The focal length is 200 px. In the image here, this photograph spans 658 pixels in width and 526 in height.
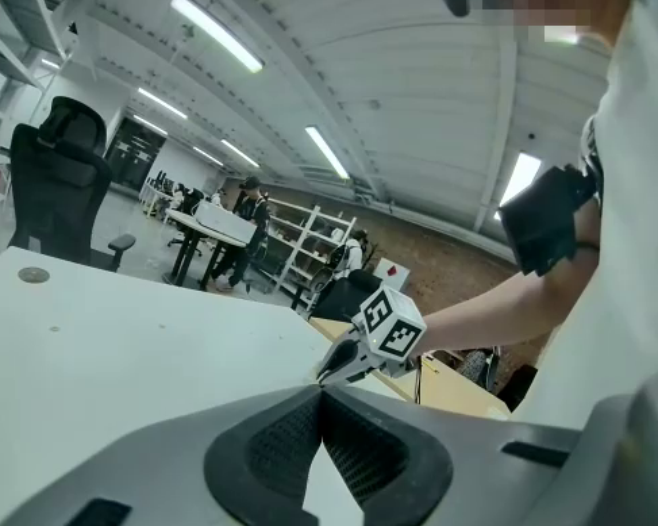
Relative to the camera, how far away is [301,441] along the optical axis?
7.5 cm

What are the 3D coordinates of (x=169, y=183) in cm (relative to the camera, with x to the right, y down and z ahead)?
(-410.0, -220.8, 439.4)

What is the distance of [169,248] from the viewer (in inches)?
117.01

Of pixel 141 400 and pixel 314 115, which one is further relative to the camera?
pixel 314 115

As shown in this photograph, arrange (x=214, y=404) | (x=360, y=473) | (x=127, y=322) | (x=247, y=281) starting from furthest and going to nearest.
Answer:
(x=247, y=281) > (x=127, y=322) > (x=214, y=404) > (x=360, y=473)

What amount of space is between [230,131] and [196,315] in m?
5.425

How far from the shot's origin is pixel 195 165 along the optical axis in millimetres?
4803

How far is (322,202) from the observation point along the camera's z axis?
4.887 meters

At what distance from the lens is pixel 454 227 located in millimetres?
3311

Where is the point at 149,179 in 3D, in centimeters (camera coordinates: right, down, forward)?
(-473.9, -240.8, 425.0)

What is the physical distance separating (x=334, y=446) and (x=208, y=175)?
6.435 metres

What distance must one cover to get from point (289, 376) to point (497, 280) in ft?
13.203

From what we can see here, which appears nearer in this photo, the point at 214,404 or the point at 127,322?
the point at 214,404

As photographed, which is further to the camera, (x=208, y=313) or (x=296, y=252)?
(x=296, y=252)

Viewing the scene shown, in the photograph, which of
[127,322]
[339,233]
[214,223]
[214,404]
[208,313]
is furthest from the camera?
[339,233]

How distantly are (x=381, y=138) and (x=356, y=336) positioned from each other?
10.094 ft

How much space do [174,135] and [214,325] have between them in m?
6.656

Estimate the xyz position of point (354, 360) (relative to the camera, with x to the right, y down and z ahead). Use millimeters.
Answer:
(43, 158, 309)

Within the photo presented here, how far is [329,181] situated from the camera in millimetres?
4404

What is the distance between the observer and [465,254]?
11.057 ft

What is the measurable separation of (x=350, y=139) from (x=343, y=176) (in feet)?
2.390

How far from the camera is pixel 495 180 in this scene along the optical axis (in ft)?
6.306

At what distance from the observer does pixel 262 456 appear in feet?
0.168
